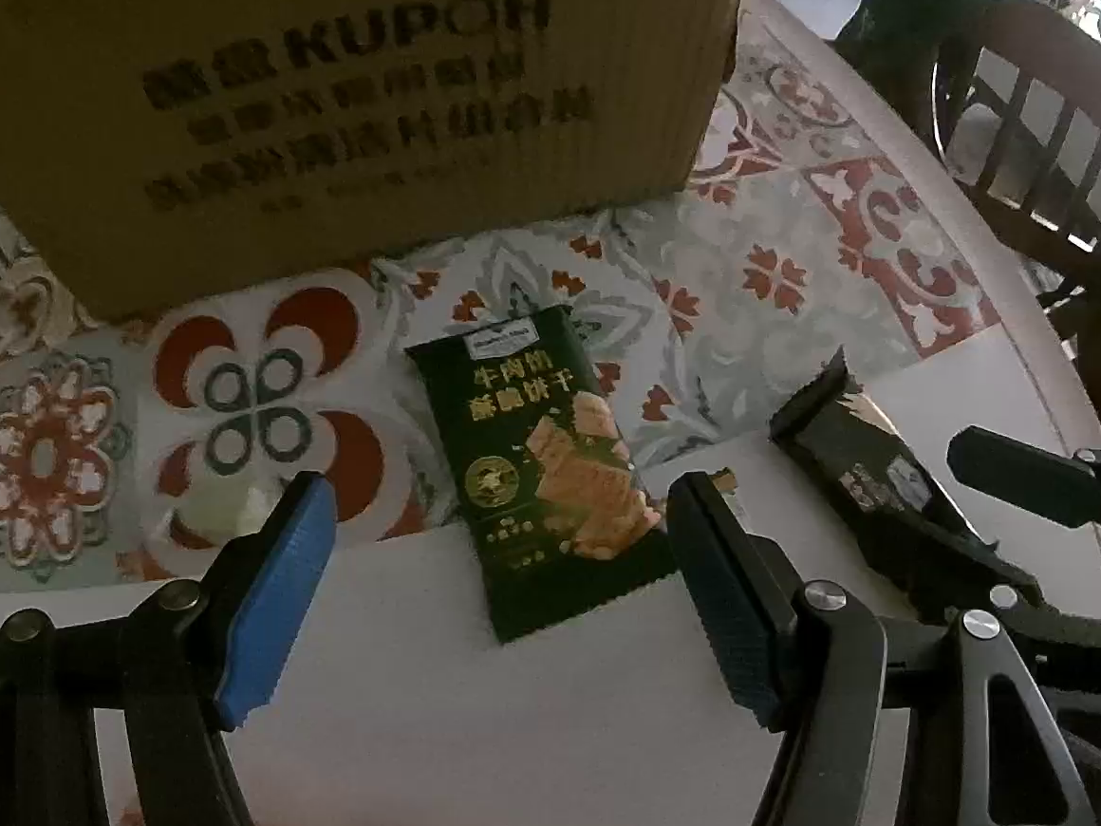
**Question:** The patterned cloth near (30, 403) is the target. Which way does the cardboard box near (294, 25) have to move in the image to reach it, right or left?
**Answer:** left

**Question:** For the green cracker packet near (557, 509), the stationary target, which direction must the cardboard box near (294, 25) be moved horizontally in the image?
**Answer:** right

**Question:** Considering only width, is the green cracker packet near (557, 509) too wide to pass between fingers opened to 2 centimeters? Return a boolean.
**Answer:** true

